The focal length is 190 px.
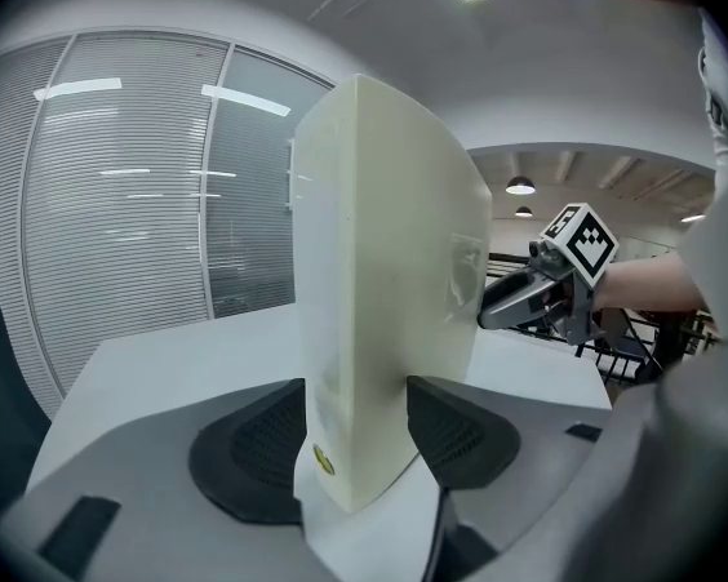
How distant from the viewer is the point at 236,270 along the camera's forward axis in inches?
39.61

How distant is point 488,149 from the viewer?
62.57 inches

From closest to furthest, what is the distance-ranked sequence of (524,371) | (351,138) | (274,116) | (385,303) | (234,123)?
(351,138) → (385,303) → (524,371) → (234,123) → (274,116)

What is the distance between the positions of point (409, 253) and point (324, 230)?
0.044m

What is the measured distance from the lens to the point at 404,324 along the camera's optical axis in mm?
103

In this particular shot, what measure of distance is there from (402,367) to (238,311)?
1229 millimetres

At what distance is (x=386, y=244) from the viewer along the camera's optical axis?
0.086 metres

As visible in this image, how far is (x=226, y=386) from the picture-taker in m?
0.291

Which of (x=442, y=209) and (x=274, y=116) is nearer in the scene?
(x=442, y=209)

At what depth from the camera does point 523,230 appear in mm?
4190

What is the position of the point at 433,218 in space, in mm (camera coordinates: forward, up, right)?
(103, 41, 39)

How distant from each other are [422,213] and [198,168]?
4.071 feet

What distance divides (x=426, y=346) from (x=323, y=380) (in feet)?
0.218

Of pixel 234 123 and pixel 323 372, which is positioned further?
pixel 234 123

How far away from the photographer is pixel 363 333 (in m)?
0.087

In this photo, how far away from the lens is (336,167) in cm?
7.3

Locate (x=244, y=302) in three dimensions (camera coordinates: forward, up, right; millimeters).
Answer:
(1073, -75, -726)

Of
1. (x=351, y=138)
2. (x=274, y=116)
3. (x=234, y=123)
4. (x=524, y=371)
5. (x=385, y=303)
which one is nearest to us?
(x=351, y=138)

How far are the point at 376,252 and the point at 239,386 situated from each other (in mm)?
369

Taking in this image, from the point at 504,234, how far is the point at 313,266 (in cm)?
596.6

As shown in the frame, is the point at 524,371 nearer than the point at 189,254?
Yes

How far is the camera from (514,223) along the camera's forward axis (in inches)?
169.42

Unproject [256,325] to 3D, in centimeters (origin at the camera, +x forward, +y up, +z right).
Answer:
(55.5, -11.1, -33.4)
